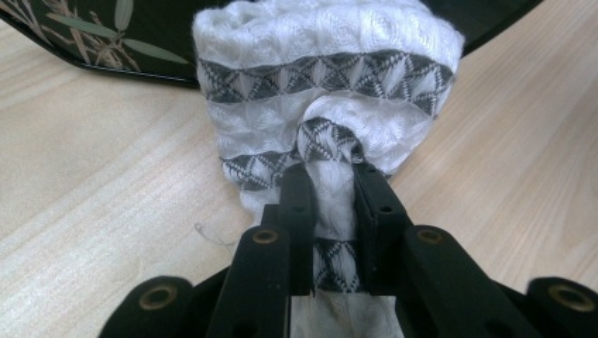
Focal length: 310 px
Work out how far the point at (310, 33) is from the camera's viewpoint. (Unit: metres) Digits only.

0.062

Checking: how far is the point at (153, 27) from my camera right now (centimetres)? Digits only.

9.7

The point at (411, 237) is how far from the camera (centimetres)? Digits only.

6.6

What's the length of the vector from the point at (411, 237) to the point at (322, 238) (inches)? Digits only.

0.9

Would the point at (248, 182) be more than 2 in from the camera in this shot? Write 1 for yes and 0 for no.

1

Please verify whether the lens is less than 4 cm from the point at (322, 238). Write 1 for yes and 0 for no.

0

